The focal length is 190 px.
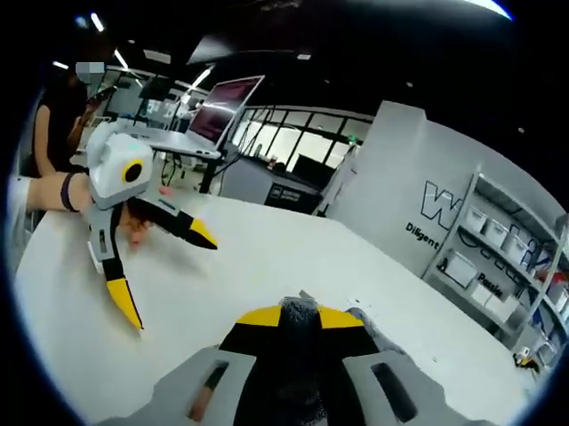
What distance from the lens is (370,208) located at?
251.4cm

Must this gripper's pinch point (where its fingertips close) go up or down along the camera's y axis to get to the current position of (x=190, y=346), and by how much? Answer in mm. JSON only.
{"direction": "down", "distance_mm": 69}

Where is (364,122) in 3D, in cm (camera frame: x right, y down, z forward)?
(144.8, -205.8, 330.7)

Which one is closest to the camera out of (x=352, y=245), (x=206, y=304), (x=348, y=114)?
(x=206, y=304)

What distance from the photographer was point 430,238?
1.972 metres

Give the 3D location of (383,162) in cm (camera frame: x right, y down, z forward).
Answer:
(126.3, -83.5, 237.8)

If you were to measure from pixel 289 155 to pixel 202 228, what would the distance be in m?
4.796

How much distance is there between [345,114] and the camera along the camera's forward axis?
11.698 feet

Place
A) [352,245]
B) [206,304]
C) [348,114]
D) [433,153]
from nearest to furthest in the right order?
[206,304]
[352,245]
[433,153]
[348,114]

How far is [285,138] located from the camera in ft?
15.950

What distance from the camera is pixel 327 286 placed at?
1.211ft

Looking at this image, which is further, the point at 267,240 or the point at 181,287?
the point at 267,240

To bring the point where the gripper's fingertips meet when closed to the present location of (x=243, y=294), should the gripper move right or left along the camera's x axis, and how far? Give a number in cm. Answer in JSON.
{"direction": "left", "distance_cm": 8.5}

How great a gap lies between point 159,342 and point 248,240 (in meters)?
0.298

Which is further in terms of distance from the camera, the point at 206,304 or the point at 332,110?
the point at 332,110

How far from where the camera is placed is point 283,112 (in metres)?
5.072

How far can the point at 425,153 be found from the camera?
6.692ft

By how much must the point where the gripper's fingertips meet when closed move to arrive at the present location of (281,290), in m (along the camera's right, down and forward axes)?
(-0.033, 0.059, 0.168)

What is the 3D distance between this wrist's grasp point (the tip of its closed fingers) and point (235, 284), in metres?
0.168

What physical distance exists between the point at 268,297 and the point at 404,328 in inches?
12.09

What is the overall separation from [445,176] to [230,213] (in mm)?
2658

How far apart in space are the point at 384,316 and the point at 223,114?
65.4 cm

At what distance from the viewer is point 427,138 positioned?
2.008 m

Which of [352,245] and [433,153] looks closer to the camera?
[352,245]

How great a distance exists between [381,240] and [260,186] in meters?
1.795

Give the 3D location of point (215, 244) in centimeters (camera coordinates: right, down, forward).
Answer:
(-10.6, 3.1, 23.5)

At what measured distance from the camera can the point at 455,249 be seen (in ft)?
5.590
